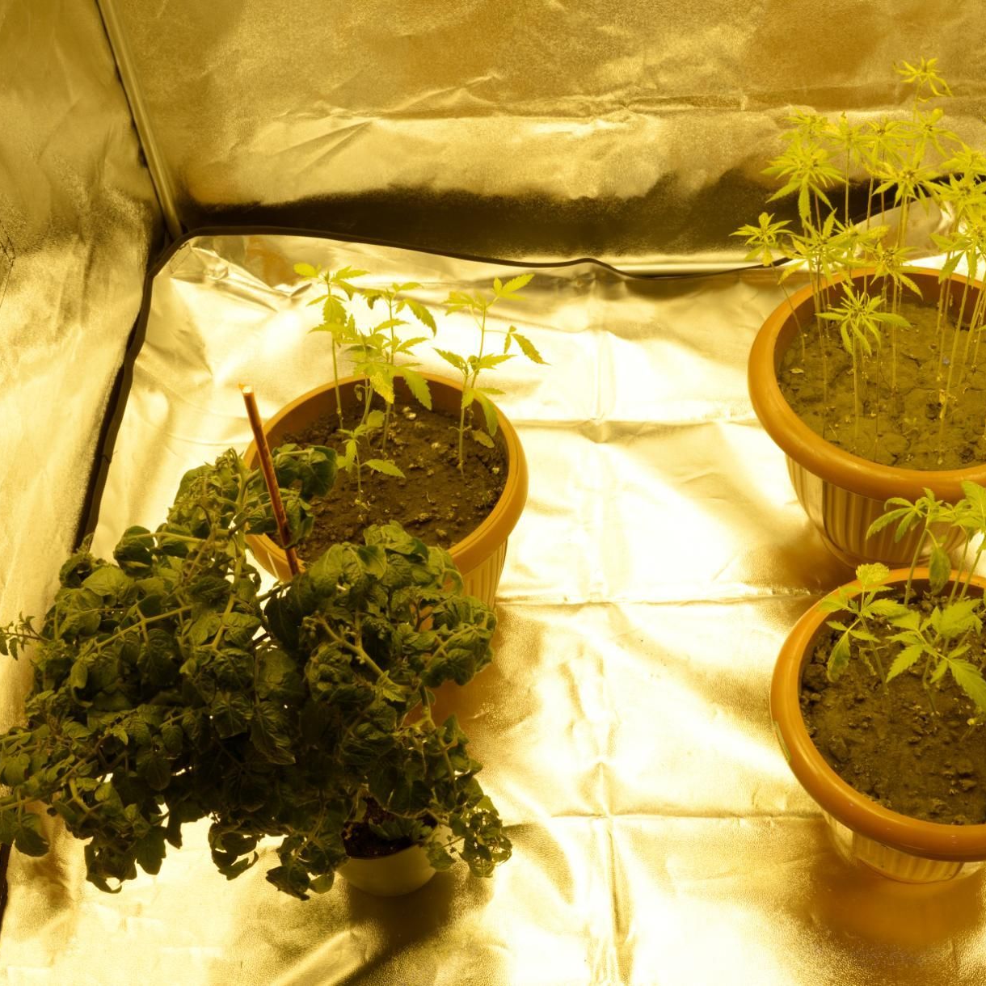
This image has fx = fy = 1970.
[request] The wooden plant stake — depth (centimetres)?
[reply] about 135 cm
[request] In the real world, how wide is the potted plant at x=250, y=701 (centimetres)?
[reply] about 30 cm
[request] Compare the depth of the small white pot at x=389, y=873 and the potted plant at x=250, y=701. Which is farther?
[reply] the small white pot
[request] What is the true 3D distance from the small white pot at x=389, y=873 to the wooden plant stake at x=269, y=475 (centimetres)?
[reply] about 39 cm
